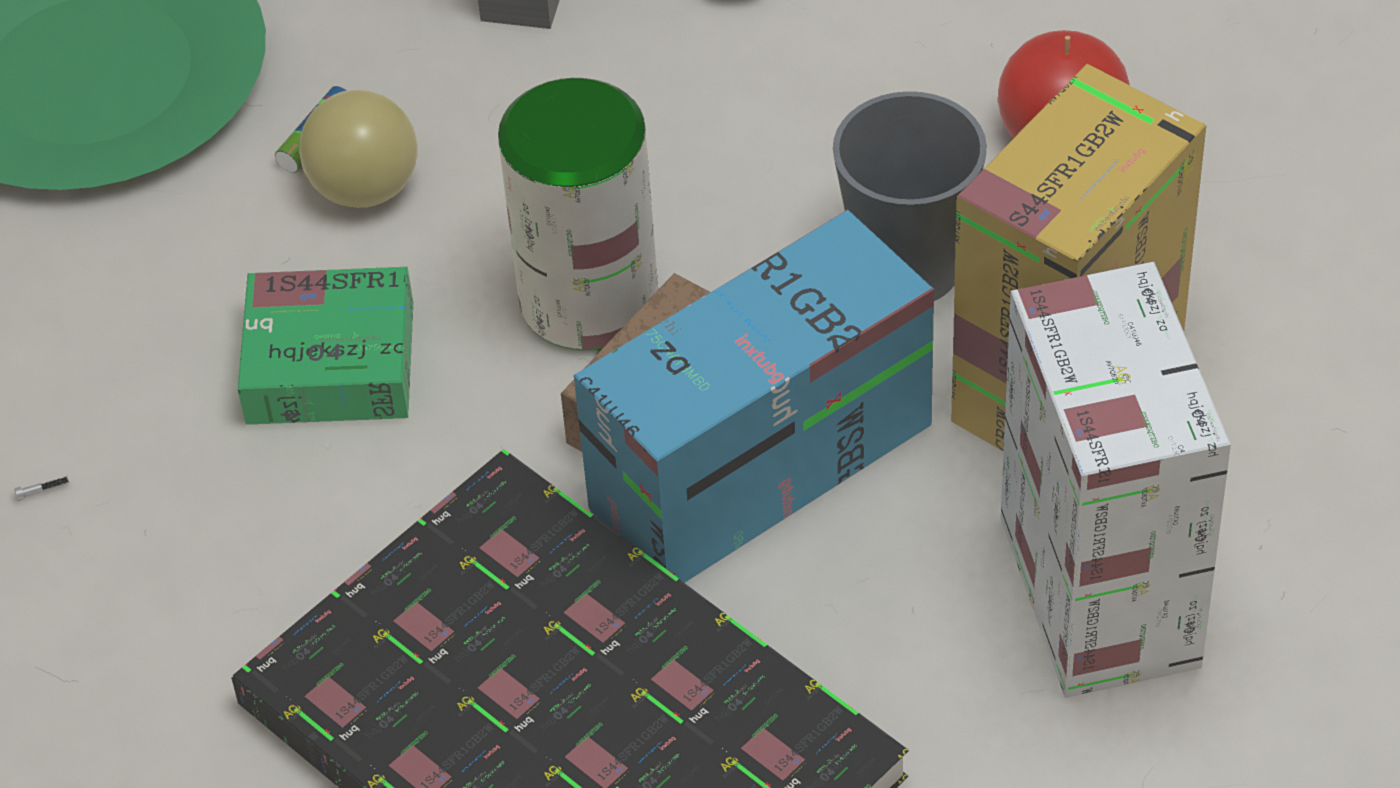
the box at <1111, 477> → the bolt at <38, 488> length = 1.7 ft
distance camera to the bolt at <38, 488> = 5.1 ft
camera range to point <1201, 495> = 4.5 ft
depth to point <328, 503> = 5.1 ft
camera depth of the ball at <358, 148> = 5.3 ft
